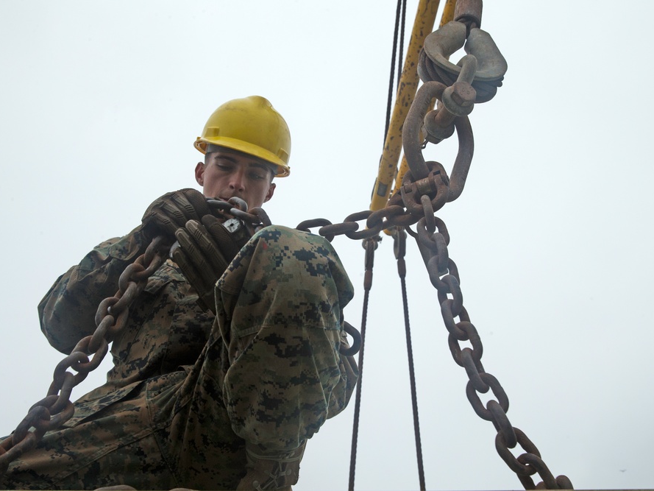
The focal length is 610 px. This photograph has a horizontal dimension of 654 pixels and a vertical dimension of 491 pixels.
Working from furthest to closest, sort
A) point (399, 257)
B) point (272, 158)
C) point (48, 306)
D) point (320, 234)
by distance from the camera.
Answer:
1. point (399, 257)
2. point (272, 158)
3. point (48, 306)
4. point (320, 234)

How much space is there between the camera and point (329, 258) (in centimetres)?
162

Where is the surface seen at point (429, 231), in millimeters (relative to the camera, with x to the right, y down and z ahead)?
(298, -40, 1763)

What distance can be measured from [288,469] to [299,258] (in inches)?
25.3

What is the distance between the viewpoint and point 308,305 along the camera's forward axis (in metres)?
1.53

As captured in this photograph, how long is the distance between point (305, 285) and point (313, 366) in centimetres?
21

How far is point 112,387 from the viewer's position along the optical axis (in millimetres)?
2101

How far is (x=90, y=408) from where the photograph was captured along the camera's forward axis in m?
1.93

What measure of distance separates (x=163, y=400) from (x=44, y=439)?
36 cm

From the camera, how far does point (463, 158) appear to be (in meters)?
1.92

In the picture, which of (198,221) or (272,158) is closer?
(198,221)

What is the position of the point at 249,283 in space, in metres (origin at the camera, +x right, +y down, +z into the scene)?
(-0.19, 0.10, 1.52)

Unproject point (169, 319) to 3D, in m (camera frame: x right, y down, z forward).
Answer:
(-0.56, 0.26, 2.15)

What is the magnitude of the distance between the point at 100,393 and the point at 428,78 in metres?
1.54

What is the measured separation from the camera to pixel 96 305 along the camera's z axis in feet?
7.40

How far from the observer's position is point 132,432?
1858mm

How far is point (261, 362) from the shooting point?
1.54 m

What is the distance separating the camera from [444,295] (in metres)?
1.63

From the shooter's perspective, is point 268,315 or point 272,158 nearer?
point 268,315

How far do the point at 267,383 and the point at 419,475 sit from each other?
2111 millimetres

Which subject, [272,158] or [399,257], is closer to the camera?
[272,158]

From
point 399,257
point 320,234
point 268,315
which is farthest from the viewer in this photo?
point 399,257

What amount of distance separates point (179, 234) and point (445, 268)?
2.80 feet
